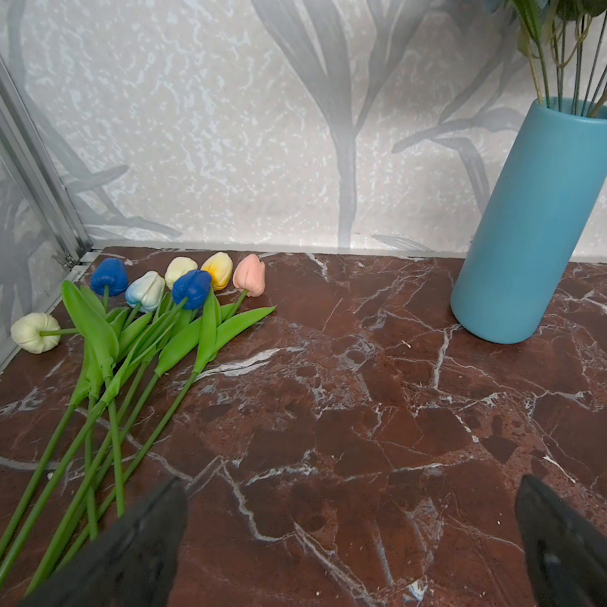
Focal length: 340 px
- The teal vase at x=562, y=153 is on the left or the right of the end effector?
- Right, as far as I can tell.
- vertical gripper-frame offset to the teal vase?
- 0.066 m up relative to the gripper axis.
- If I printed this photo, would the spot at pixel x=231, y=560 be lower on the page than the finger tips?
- Yes.
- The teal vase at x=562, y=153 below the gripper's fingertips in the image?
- No.
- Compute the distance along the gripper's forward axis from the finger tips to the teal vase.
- 0.221 m from the fingertips.
